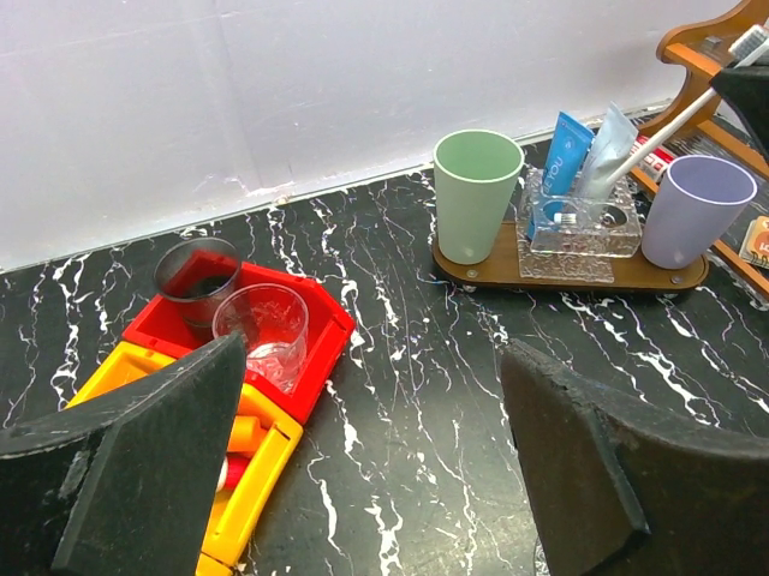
If the matte green cup at (478,162) were nudged slightly to the right in the image, would the gap between it and the dark cup at (196,275) in the photo shrink? no
Suppose each object is pasted where the other one was. Is the dark cup at (196,275) now to the right or left of the matte green cup at (478,162)? right
